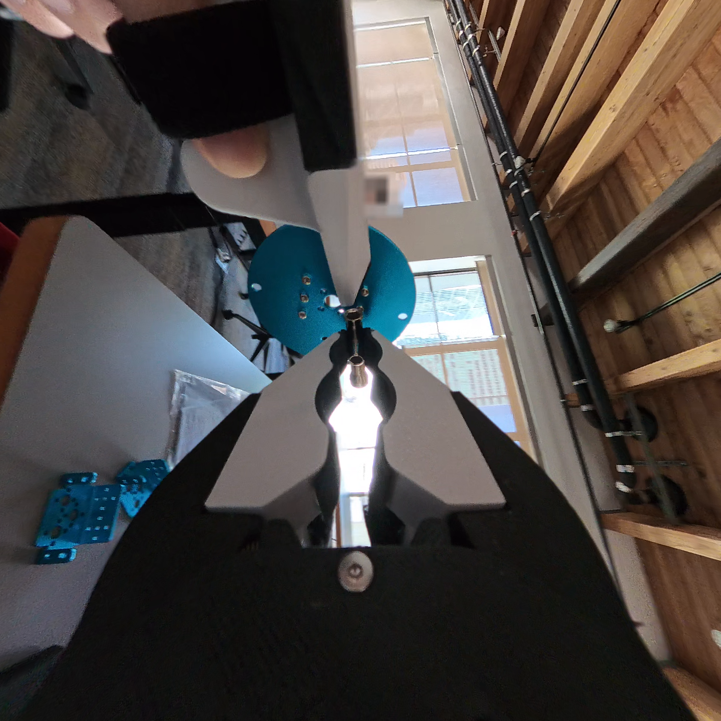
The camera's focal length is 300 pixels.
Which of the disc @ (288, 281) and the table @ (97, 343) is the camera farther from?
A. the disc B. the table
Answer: B. the table
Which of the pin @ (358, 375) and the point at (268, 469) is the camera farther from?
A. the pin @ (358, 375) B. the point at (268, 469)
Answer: A. the pin @ (358, 375)
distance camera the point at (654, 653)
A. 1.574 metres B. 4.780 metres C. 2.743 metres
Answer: C. 2.743 metres
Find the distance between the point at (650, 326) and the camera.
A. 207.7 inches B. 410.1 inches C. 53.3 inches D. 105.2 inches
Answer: D. 105.2 inches
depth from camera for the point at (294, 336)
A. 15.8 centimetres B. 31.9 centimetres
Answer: A. 15.8 centimetres
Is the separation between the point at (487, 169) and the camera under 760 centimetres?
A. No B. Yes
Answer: B. Yes
